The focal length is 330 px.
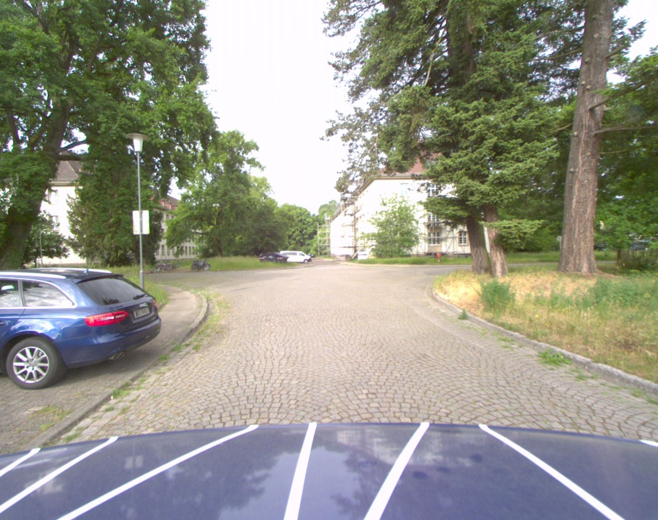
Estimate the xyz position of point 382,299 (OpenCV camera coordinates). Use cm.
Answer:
(182, 136, 1163)

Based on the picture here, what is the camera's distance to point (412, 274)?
23.8 m

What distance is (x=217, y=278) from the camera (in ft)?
76.0

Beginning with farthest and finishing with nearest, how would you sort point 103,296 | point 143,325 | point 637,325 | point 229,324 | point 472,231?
point 472,231 → point 229,324 → point 637,325 → point 143,325 → point 103,296

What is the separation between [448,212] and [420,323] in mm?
6675

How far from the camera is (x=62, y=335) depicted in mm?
3889

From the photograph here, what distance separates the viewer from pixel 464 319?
778 cm

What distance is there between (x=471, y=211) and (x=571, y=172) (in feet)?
11.2

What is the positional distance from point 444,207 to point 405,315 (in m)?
5.94

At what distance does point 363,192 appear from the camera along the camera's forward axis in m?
56.0

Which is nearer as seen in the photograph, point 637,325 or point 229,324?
point 637,325

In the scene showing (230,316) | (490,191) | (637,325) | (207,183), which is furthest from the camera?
(207,183)

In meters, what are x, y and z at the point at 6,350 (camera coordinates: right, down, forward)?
(-3.82, 1.07, 3.75)

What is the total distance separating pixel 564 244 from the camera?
1234cm

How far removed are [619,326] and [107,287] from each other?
805 centimetres

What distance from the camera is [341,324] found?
775 cm

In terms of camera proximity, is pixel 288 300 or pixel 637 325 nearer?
pixel 637 325

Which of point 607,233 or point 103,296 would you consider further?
point 607,233

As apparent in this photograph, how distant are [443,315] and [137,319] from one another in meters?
7.28

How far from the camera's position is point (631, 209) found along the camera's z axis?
12.1 meters

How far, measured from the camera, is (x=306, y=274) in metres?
24.4

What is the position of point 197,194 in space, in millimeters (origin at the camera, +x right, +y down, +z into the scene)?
(-20642, -10273, 50702)

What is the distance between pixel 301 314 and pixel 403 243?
3247 centimetres
